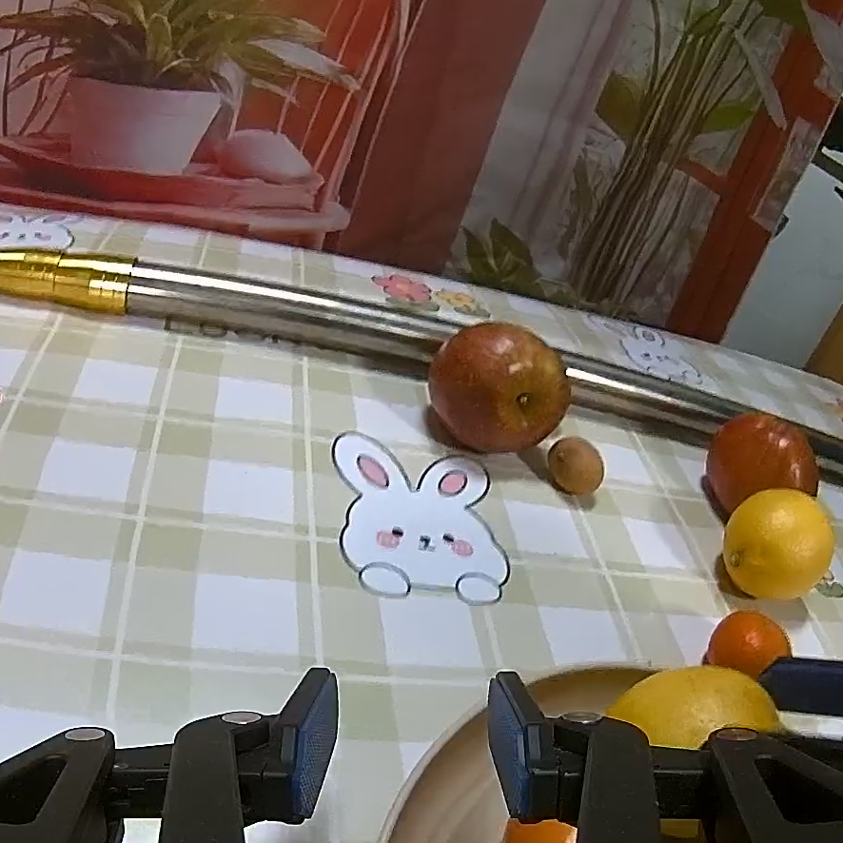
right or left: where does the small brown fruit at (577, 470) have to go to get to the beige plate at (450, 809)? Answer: Left
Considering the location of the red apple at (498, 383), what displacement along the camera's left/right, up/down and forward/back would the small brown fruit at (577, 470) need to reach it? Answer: Left: 4.3 centimeters / up: 4.0 centimeters / back: 2.0 centimeters
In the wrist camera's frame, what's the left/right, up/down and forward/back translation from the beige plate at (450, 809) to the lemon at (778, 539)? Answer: Right: 16.8 centimeters / up: 7.4 centimeters / forward: 11.6 centimeters
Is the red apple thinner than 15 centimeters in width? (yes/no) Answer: Yes
